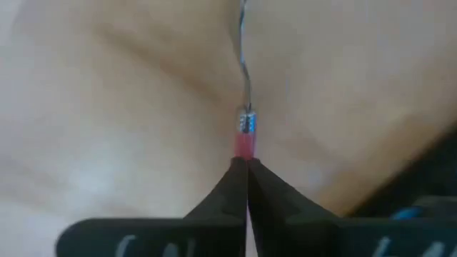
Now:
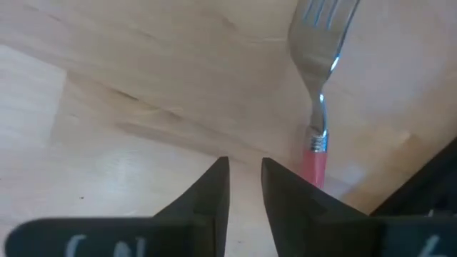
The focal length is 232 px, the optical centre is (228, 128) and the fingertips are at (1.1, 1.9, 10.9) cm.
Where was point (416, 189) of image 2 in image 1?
[410, 178]
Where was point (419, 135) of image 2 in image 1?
[421, 112]
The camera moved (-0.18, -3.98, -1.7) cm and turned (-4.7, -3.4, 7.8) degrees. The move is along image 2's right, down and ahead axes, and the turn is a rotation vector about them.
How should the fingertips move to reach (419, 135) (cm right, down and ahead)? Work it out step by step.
Same point in image 1: (421, 112)
Lens distortion: small
With the camera's turn undone = (421, 112) rotated by (4.7, 3.4, -7.8) degrees = (443, 62)
Shift in y = 62 - 135 = -73 px
Pixels from centre = 62 - 128 = -66 px
Depth = (focal length · move down - pixels from centre · move ahead) / shift = (232 · (-3.98) - (-66) · (-1.7)) / (-73) = (-923.36 - 112.2) / (-73) = -1035.56 / (-73) = 14.2 cm
Right of the camera ≈ 11.9 cm
Down from the camera ≈ 0.5 cm
Offset = (right, down, depth) - fingertips = (11.9, 0.5, 14.2) - (1.1, 1.9, 10.9) = (10.8, -1.4, 3.3) cm
Would closing now pinch that exact spot? no
